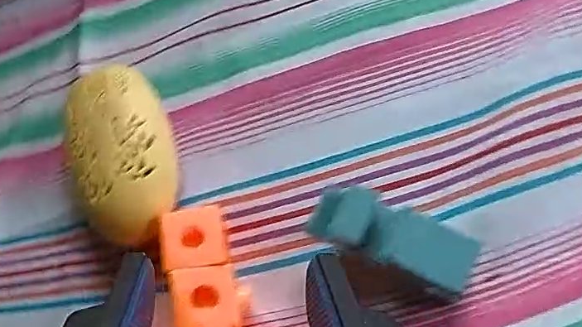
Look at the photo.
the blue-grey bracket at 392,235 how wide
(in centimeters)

About 1.6 cm

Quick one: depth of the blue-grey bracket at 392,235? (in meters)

About 0.125 m

